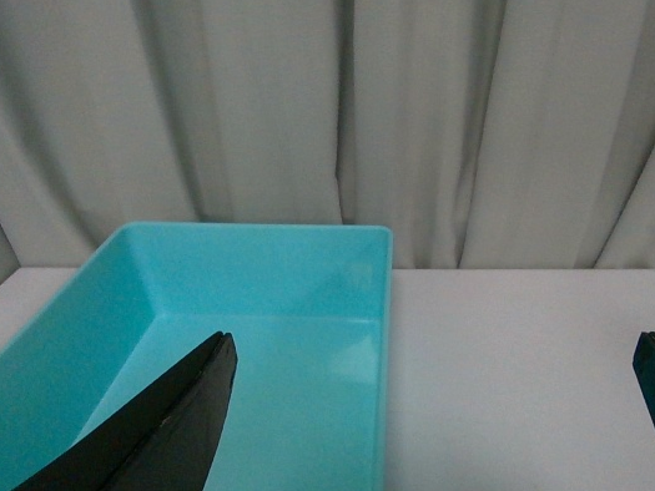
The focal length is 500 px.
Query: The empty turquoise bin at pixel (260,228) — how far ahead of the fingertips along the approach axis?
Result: around 11.7 inches
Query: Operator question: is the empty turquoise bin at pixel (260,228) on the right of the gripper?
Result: no
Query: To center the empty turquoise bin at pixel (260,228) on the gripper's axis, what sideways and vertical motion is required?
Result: left by 4.5 inches and down by 5.7 inches
